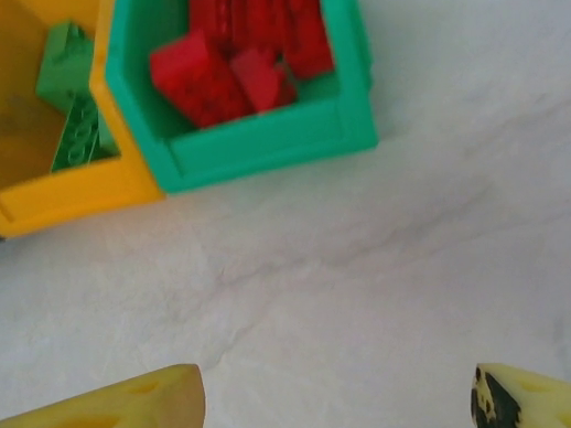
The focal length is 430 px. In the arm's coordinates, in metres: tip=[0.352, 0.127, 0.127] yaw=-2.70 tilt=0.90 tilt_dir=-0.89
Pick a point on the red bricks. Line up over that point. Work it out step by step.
Red bricks: pixel (241, 51)
Going straight down, the gripper lands at: (409, 396)
Gap right in the picture: about -0.082 m
Gap up in the picture: about 0.198 m
Picture right, in the arm's axes = (cos(yaw), sin(yaw)) = (cos(-2.70), sin(-2.70)) = (-0.904, -0.427)
Picture up, in the arm's axes = (-sin(yaw), cos(yaw)) = (0.427, -0.904)
Move = gap right * picture right + gap up * picture up = -0.082 * (-0.904, -0.427) + 0.198 * (0.427, -0.904) = (0.159, -0.144) m
Goal = tip + move = (0.352, 0.127) + (0.159, -0.144) = (0.511, -0.017) m
Length of the move = sqrt(0.159^2 + (-0.144)^2) = 0.215 m
Lined up before the move (within 0.02 m)? 0.215 >= 0.02, so no
